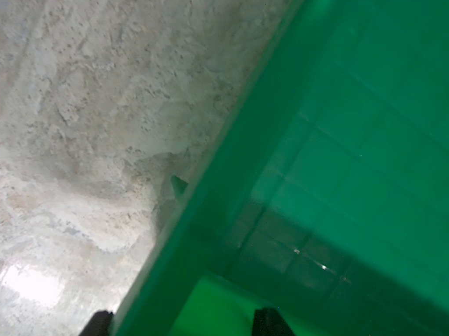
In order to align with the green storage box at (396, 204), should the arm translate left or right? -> Right.
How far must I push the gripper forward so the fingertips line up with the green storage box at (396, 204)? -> Around 5.4 cm.
